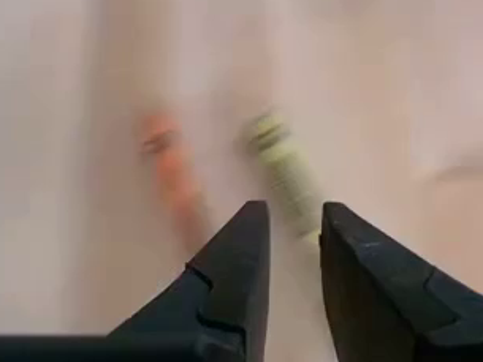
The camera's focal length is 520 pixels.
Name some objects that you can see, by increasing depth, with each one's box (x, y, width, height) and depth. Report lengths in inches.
orange crayon: [143, 111, 66, 142], 7.0 in
yellow crayon: [245, 114, 76, 129], 7.4 in

